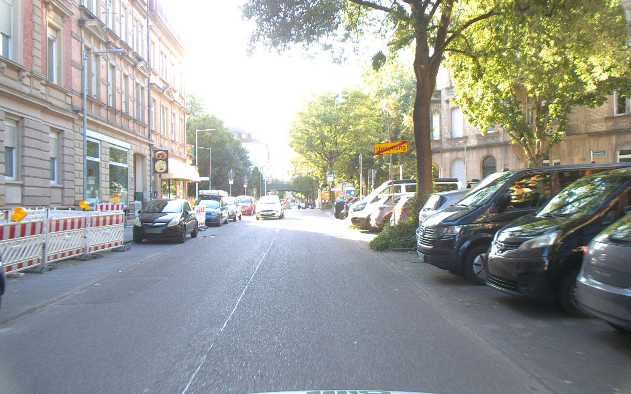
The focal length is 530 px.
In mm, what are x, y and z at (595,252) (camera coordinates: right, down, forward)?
(2872, 589, 5533)

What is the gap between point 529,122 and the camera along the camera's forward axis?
35524 millimetres

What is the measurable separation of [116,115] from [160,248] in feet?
41.8

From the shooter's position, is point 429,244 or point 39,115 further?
point 39,115

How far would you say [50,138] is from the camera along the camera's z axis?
64.8 ft

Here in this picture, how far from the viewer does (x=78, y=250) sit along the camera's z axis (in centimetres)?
1313

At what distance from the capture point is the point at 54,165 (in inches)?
820

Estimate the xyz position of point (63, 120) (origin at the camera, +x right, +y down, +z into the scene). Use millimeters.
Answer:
(-10150, -2789, 20979)

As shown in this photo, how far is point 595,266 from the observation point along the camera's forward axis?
557 cm

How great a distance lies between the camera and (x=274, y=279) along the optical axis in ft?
32.3

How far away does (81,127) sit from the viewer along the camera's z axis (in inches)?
891

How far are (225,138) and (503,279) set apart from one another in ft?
219

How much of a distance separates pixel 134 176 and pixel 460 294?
27591mm

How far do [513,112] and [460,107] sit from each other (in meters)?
3.71

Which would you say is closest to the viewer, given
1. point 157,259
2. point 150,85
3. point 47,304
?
point 47,304

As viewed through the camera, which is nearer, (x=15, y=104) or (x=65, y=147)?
(x=15, y=104)

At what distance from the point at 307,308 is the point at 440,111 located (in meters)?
36.0

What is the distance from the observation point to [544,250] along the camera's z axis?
6630mm

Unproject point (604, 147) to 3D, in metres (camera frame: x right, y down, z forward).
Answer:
(16.75, -2.58, 31.31)

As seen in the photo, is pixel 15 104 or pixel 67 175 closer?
pixel 15 104

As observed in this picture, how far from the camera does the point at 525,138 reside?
3081cm

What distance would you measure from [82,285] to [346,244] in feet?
28.7

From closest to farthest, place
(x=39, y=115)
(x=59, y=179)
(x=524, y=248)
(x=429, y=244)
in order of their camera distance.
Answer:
(x=524, y=248), (x=429, y=244), (x=39, y=115), (x=59, y=179)
